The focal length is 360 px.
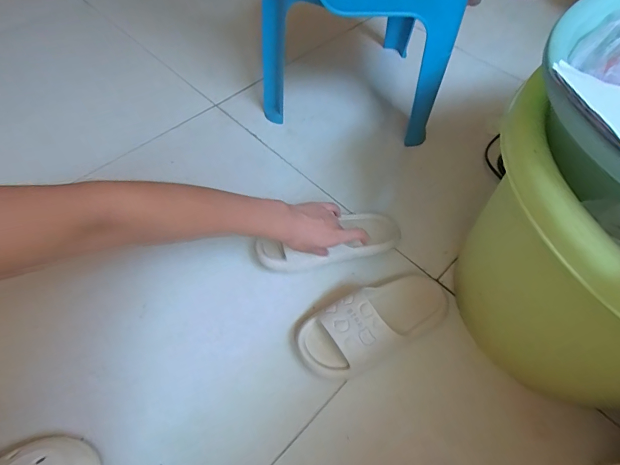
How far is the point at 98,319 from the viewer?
1.833 ft

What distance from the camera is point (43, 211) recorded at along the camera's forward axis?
24.0 centimetres

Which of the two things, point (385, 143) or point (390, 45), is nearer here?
point (385, 143)

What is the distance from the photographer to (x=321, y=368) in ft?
1.64

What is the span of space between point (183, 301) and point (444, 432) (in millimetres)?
427

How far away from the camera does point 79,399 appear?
496 mm

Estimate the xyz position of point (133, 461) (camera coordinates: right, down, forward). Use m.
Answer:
(-0.224, 0.292, 0.461)

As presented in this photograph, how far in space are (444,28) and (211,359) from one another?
2.067 ft

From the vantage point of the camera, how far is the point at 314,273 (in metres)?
0.59

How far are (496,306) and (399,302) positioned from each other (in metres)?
0.14

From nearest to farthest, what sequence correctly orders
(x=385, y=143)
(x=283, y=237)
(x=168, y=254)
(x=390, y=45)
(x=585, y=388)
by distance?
(x=283, y=237), (x=585, y=388), (x=168, y=254), (x=385, y=143), (x=390, y=45)

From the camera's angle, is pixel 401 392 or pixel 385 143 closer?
pixel 401 392

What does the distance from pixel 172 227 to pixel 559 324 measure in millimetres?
517

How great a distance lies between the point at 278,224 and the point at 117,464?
368mm

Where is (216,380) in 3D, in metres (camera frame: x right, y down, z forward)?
(-0.133, 0.211, 0.515)

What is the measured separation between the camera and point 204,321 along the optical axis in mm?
558

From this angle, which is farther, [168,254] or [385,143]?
[385,143]

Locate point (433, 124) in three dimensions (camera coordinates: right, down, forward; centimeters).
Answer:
(26.2, -23.1, 77.1)

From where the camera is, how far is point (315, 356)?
0.51m

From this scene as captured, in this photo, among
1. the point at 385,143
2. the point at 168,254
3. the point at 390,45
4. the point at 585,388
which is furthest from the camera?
the point at 390,45

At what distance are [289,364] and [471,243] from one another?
33.4cm

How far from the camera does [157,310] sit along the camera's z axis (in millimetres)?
561

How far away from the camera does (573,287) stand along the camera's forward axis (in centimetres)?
48.8
